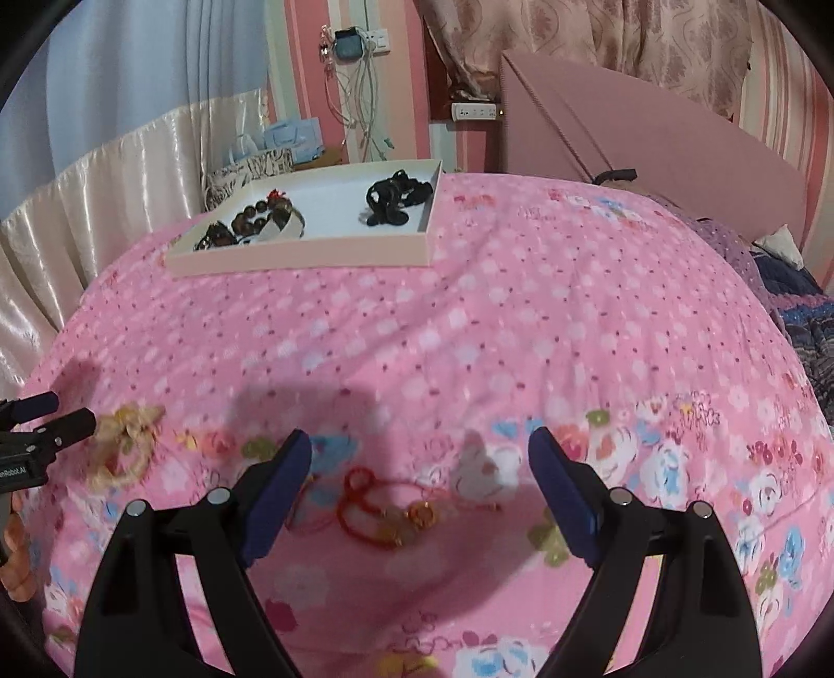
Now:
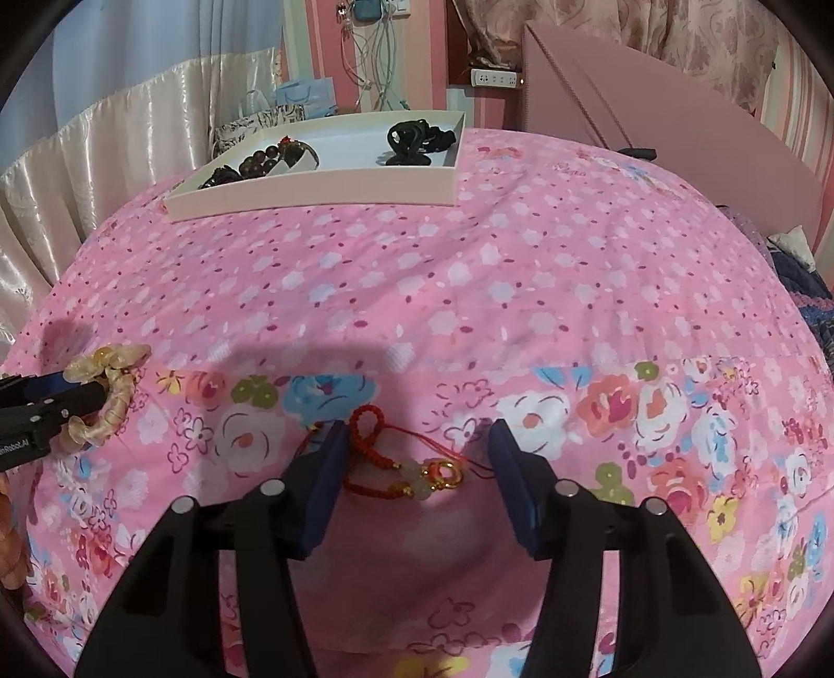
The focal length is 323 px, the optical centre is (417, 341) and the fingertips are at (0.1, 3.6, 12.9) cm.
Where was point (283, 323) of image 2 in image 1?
[281, 389]
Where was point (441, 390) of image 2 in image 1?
[411, 447]
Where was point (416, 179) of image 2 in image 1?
[393, 245]
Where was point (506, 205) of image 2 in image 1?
[476, 264]
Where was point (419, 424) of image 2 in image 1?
[395, 475]
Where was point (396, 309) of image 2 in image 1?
[375, 376]
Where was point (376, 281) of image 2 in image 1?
[358, 349]
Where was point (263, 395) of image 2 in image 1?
[268, 453]
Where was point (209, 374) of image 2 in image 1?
[221, 433]
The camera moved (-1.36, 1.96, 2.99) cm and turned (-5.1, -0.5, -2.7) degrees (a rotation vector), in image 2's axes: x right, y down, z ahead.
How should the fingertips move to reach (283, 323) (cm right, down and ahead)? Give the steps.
Same point in image 1: (281, 389)
Lens distortion: too large to triangulate
Depth ≈ 16.6 cm
Right of the camera ≈ -7.4 cm
Down from the camera ≈ -1.0 cm
Offset = (right, down, depth) - fingertips = (-7.4, -1.0, 16.6) - (0.1, 3.6, 12.9) = (-7.5, -4.6, 3.7) cm
Between the fingers? no
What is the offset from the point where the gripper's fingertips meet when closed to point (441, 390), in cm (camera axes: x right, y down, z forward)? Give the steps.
Same point in image 1: (411, 447)
Lens distortion: small
Without the rotation = (411, 447) rotated by (5.1, 0.5, 2.7) degrees = (410, 416)
Shift in x = 410 - 441 = -31 px
Pixels from centre = 410 - 417 = -7 px
Depth = (focal length * move right - pixels from centre * move ahead) / shift = (323 * (-1.36) - (-7) * 2.99) / (-31) = (-439.28 - (-20.93)) / (-31) = -418.35 / (-31) = 13.5 cm
Right of the camera = (x - centre x) * depth / focal length = (441 - 417) * 13.5 / 323 = 1.0 cm
Down from the camera = (y - centre y) * depth / focal length = (390 - 341) * 13.5 / 323 = 2.0 cm
Offset = (right, down, depth) - fingertips = (1.0, 2.0, 13.5) - (0.1, 3.6, 12.9) = (0.9, -1.6, 0.6) cm
Between the fingers? maybe
